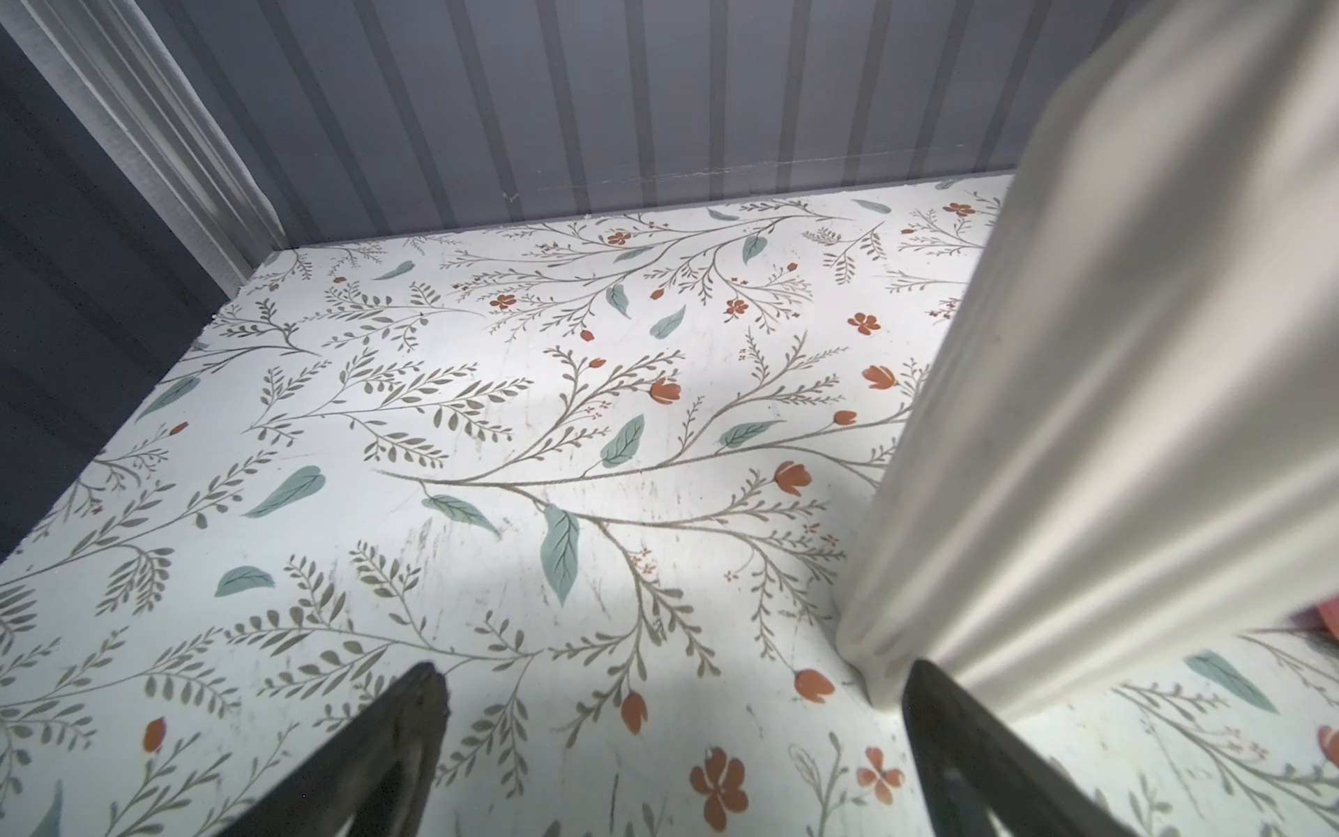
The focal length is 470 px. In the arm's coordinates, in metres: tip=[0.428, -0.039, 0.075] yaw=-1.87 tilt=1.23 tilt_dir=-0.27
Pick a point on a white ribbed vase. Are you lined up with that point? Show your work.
White ribbed vase: pixel (1086, 363)
Spot straight below the gripper: (684, 749)
Gap right in the picture: about 0.054 m
Gap up in the picture: about 0.012 m
Picture right, in the arm's axes = (cos(yaw), sin(yaw)) = (cos(-1.87), sin(-1.87)) = (-0.295, -0.956)
Picture up, in the arm's axes = (-sin(yaw), cos(yaw)) = (0.956, -0.295)
Move = gap right * picture right + gap up * picture up = 0.054 * (-0.295, -0.956) + 0.012 * (0.956, -0.295) = (-0.004, -0.055) m
Goal = tip + move = (0.428, -0.039) + (-0.004, -0.055) = (0.424, -0.094) m
Length of the move = sqrt((-0.004)^2 + (-0.055)^2) = 0.055 m
Lined up (within 0.02 m)? 0.055 >= 0.02, so no
